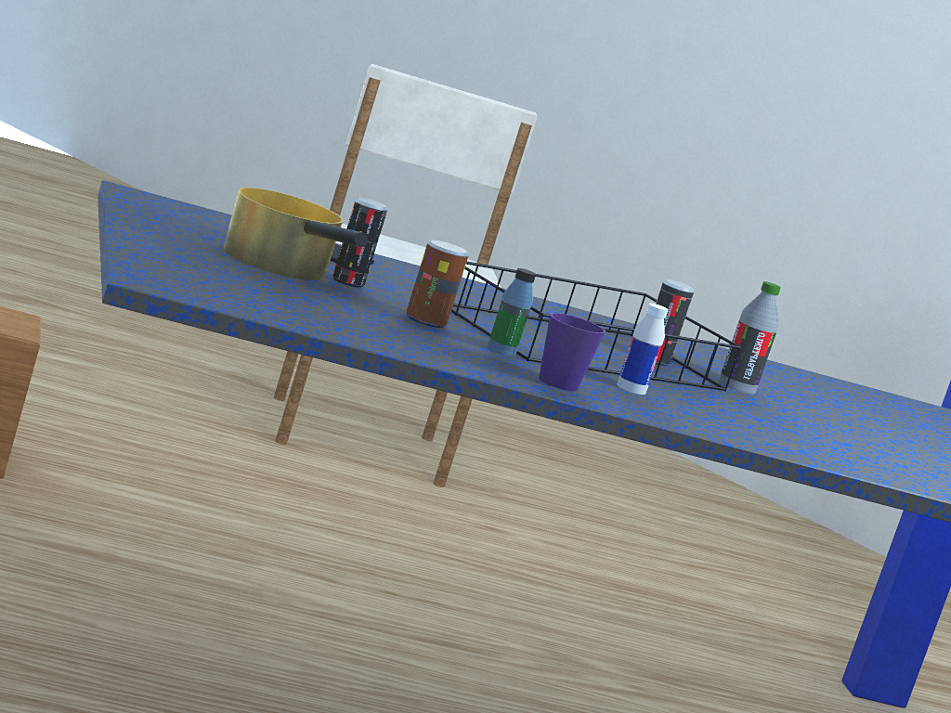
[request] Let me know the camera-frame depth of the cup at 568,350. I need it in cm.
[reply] 349cm
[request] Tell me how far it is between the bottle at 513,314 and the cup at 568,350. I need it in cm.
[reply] 15cm
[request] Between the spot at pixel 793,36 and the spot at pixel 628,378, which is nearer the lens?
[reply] the spot at pixel 628,378
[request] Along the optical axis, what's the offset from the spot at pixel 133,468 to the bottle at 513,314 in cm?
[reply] -136cm
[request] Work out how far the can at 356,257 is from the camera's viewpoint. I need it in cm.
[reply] 374cm
